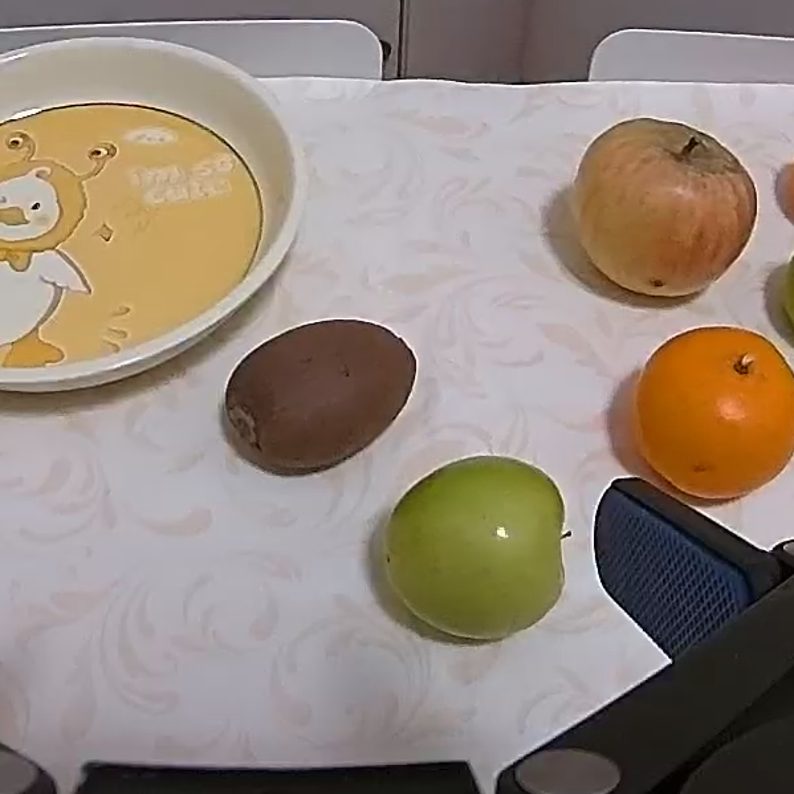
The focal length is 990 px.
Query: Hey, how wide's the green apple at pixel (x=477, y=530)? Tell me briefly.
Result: Around 5.2 centimetres across.
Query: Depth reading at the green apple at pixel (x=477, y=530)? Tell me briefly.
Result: It's 27.3 centimetres away.
